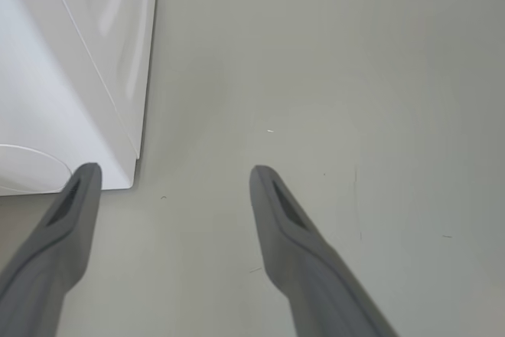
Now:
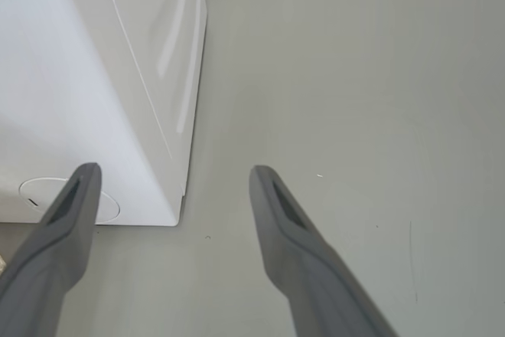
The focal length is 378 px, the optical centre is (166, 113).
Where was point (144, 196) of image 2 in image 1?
[93, 158]
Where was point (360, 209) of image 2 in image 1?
[307, 159]
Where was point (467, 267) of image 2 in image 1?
[406, 206]
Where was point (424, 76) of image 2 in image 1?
[367, 30]
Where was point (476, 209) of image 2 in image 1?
[414, 152]
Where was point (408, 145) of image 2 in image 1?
[352, 96]
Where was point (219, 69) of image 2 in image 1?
[172, 33]
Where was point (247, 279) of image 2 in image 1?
[201, 233]
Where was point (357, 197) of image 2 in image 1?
[304, 148]
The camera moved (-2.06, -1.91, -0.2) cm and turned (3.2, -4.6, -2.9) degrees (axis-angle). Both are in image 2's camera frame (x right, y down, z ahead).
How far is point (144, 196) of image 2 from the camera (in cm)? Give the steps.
Same point in image 1: (93, 158)
Lens distortion: small
Corrected for the turn = (93, 158) rotated by (-3.2, 4.6, 2.9) degrees = (121, 176)
Parallax in x = 121 - 144 = -23 px
Pixels from centre = 121 - 166 = -45 px
Depth = (focal length * move right - pixels from centre * move ahead) / parallax = (378 * (-2.06) - (-45) * (-0.2)) / (-23) = (-778.68 - 9) / (-23) = -787.68 / (-23) = 34.2 cm
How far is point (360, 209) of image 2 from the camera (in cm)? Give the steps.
Same point in image 1: (307, 159)
Lens distortion: small
Corrected for the turn = (307, 159) rotated by (-3.2, 4.6, 2.9) degrees = (341, 191)
Parallax in x = 341 - 360 = -19 px
Pixels from centre = 341 - 166 = 175 px
Depth = (focal length * move right - pixels from centre * move ahead) / parallax = (378 * (-2.06) - 175 * (-0.2)) / (-19) = (-778.68 - (-35)) / (-19) = -743.68 / (-19) = 39.1 cm
